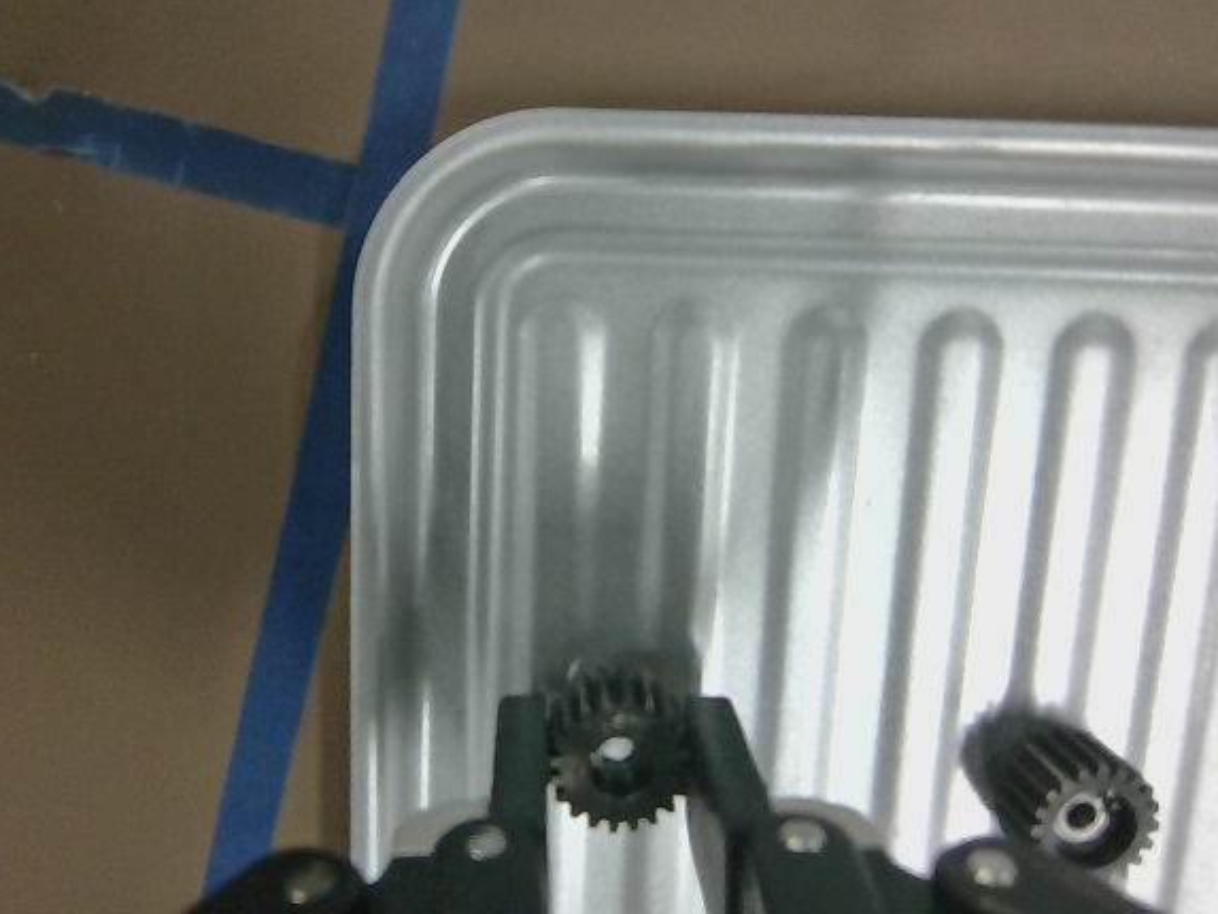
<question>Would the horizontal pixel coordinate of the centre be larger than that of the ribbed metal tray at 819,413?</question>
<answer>no</answer>
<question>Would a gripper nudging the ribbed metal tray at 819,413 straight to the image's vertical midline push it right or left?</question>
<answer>left</answer>
